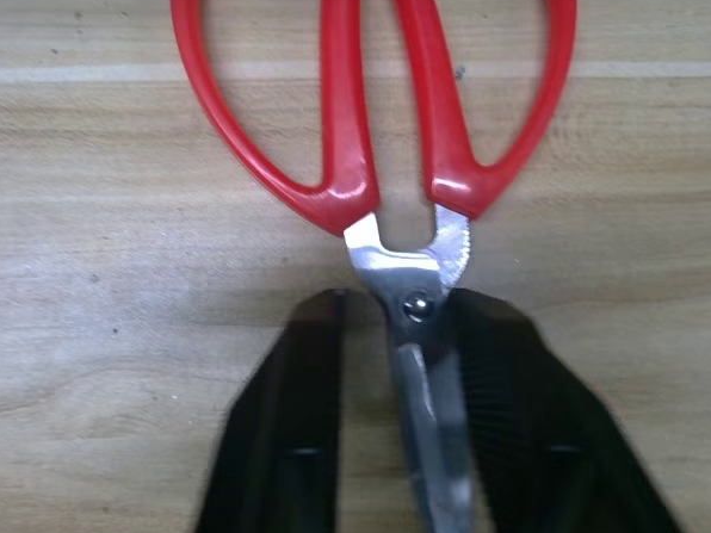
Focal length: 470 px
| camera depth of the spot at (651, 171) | 110 millimeters |
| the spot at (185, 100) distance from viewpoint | 106 millimeters |
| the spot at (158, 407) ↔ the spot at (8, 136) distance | 68 millimeters |
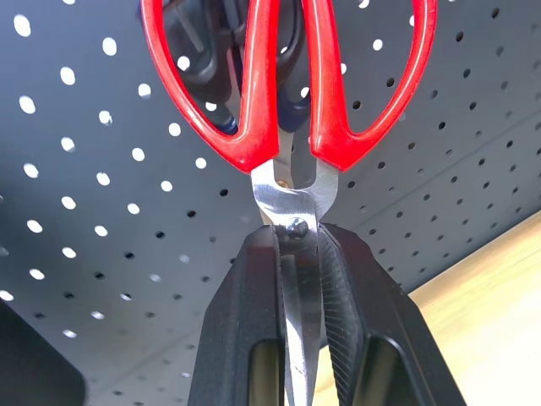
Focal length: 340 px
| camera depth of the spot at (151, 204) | 188 millimeters |
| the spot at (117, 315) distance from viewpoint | 229 millimeters |
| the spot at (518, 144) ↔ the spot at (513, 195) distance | 48 millimeters |
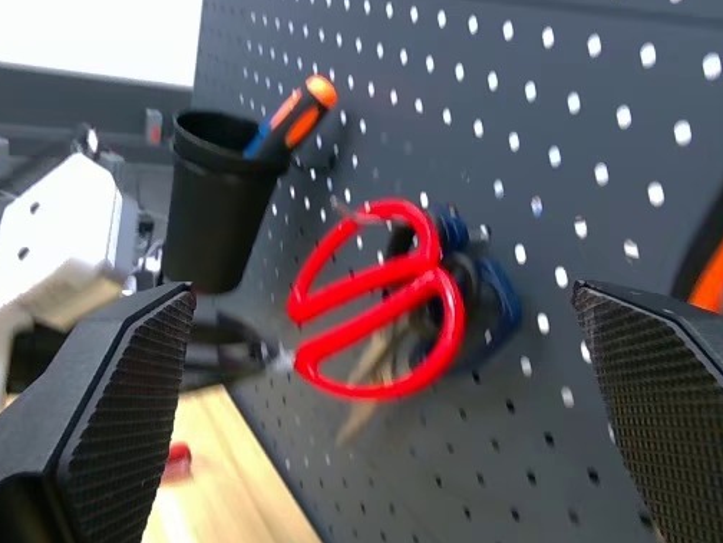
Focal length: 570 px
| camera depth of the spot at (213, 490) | 451 millimeters |
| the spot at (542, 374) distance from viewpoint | 255 millimeters |
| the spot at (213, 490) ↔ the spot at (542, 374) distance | 308 millimeters |
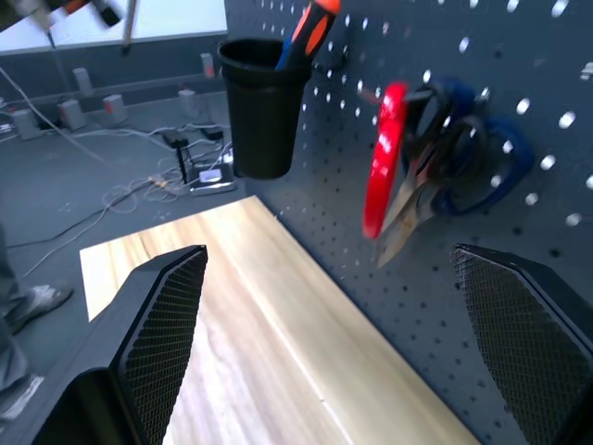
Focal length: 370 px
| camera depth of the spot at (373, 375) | 370 millimeters |
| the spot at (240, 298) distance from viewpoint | 460 millimeters |
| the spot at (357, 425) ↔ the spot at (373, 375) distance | 55 millimeters |
